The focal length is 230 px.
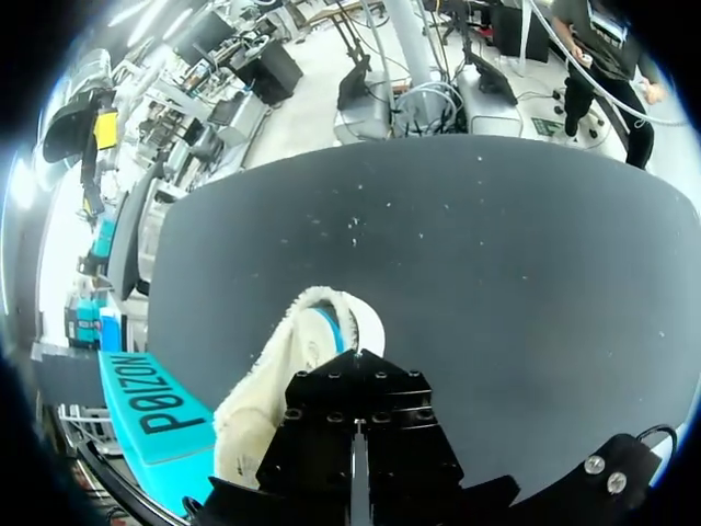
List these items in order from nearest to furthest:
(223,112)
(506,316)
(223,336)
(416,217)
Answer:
(506,316)
(416,217)
(223,336)
(223,112)

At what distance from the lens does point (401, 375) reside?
85mm

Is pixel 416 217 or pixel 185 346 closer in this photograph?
pixel 416 217

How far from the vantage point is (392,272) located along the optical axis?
0.642 feet

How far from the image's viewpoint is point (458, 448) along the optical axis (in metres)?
0.141

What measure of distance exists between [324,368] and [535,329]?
16.4 centimetres

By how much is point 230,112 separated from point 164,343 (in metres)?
1.761

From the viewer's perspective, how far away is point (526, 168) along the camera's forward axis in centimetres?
16.4

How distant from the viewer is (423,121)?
865mm

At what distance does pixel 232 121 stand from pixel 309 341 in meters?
1.889

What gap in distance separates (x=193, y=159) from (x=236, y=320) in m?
2.991

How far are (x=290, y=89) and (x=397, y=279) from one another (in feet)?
7.130

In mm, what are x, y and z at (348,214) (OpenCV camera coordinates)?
(-8, -54, 223)

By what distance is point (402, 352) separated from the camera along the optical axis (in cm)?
17.9

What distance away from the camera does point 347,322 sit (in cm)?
14.8

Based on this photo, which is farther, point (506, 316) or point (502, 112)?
point (502, 112)

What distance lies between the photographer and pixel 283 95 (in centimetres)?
153.5

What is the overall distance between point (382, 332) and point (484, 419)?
0.392ft

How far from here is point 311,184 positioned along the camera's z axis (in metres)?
0.251

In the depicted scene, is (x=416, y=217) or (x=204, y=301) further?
(x=204, y=301)

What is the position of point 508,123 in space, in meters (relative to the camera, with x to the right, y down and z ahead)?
(0.560, -0.541, 0.590)

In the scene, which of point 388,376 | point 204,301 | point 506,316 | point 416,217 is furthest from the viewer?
point 204,301

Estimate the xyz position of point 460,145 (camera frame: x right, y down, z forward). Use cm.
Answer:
(10.5, -12.6, 19.4)
